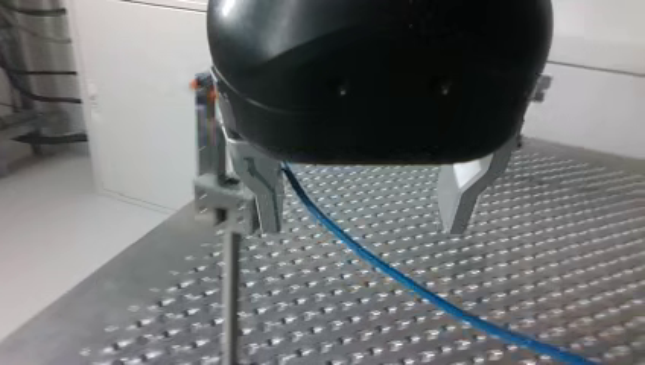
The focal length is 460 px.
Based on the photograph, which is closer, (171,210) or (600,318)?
(600,318)

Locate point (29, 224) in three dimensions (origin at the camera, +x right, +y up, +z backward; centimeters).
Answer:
(-95.7, -8.8, -148.8)

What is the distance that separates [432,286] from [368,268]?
5.0 centimetres

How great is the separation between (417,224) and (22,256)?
1358 mm

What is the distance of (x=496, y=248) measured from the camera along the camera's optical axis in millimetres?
397

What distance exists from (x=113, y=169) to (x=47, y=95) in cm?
49.0

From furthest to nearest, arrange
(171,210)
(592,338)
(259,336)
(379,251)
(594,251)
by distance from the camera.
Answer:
(171,210) > (594,251) > (379,251) > (592,338) > (259,336)

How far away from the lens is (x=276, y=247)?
37.1 cm

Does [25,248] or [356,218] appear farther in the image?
[25,248]

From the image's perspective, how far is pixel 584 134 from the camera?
1.018 m

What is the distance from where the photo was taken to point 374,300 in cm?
32.8

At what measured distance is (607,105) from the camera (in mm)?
982

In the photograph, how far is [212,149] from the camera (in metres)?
0.197

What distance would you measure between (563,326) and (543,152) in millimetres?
338

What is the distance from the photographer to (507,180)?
0.521 meters

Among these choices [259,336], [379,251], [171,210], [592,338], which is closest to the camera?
[259,336]

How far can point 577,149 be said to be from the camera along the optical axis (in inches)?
24.61

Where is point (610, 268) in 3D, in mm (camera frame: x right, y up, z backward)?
(236, -60, -386)

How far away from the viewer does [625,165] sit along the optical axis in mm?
589

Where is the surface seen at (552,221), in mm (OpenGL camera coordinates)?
(218, -24, -448)

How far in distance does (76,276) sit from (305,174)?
1.084 metres

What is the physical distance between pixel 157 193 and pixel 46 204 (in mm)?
382

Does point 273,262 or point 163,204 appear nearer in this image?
point 273,262
